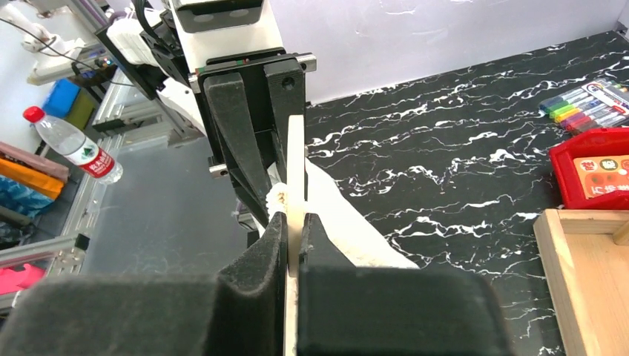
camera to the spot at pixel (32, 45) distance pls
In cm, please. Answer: I'd estimate 103.5 cm.
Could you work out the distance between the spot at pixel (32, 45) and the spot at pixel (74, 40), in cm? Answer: 14.6 cm
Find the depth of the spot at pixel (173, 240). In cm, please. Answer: I'd estimate 65.2 cm.
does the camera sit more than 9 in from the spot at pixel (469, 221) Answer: Yes.
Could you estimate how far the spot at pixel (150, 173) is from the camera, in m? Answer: About 0.782 m.
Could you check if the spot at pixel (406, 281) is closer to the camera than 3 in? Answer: Yes.
